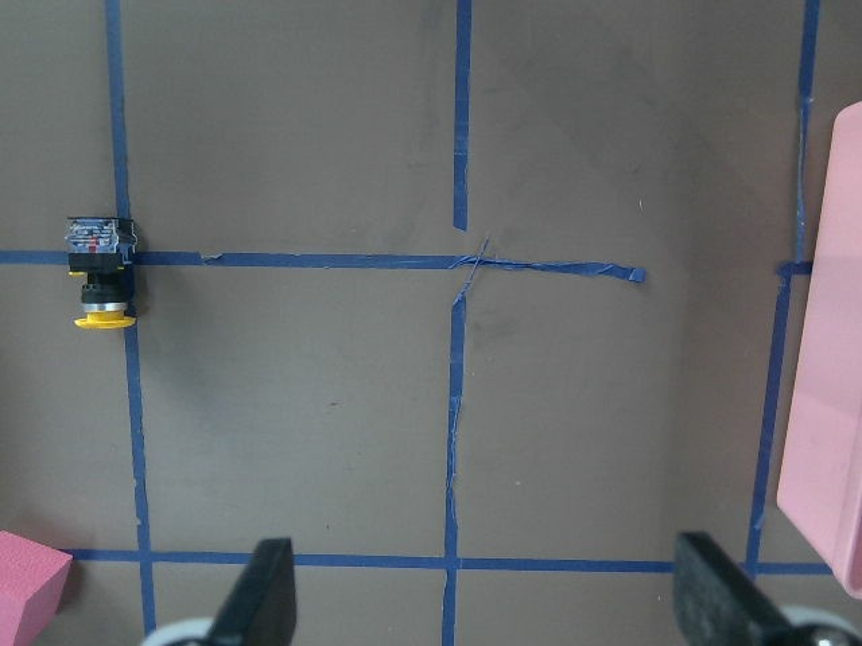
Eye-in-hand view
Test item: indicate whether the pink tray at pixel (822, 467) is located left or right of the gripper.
Right
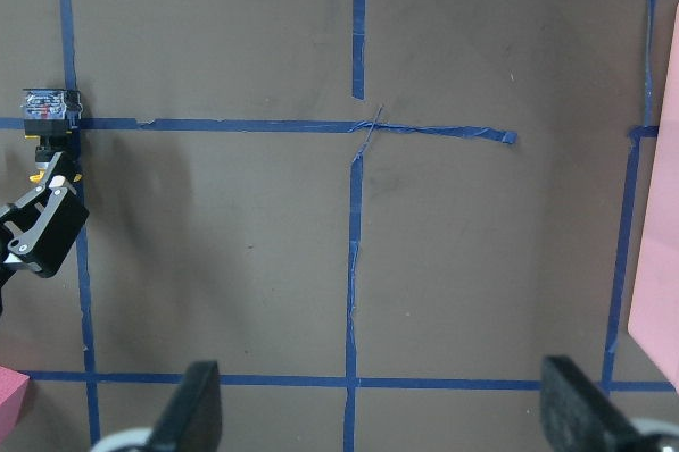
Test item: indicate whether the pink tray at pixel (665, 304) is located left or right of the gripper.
Right
